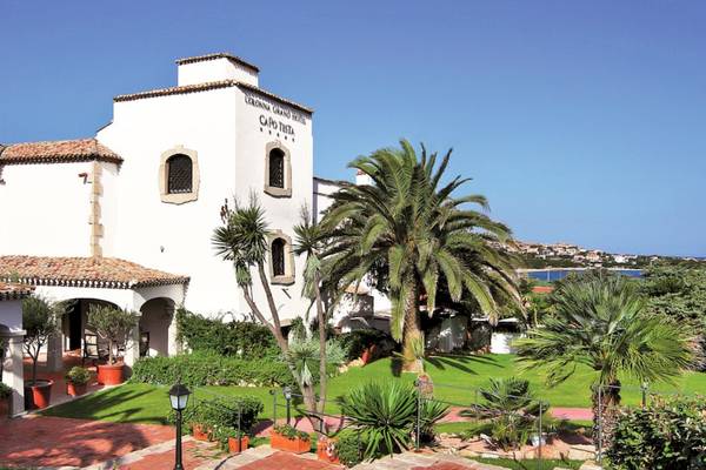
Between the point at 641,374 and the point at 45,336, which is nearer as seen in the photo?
the point at 641,374

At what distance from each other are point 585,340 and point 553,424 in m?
2.05

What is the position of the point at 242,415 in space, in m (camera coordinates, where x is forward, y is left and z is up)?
(13.45, 2.37, -3.89)

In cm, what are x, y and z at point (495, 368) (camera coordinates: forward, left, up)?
(2391, -547, -511)

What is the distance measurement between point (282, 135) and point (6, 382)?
13.4m

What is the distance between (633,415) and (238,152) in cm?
1705

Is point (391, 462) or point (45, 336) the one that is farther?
point (45, 336)

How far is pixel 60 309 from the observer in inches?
760

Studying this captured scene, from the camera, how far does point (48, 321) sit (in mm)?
18344

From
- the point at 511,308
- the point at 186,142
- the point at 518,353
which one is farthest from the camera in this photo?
the point at 511,308

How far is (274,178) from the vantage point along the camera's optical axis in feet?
81.7

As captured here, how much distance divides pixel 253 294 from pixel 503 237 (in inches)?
365

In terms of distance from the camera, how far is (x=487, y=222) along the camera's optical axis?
2219cm

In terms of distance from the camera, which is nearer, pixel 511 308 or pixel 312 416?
pixel 312 416

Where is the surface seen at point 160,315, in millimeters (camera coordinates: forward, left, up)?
(23812, 7330, -3071)

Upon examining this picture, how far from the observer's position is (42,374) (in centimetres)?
2164

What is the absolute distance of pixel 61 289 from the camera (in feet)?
69.5

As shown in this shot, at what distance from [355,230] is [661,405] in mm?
14494

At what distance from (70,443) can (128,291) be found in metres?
7.19

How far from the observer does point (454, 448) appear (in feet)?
41.1

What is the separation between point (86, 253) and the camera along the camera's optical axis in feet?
77.7

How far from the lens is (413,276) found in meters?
21.2

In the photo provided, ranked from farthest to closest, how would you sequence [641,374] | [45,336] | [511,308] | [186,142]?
[511,308], [186,142], [45,336], [641,374]
